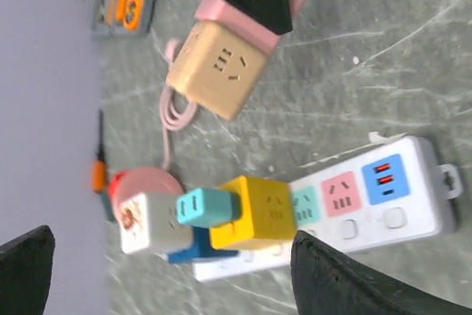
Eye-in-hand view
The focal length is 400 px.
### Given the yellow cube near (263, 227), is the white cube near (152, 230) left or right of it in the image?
Left

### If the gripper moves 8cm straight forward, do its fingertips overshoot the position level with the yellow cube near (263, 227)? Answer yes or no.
No

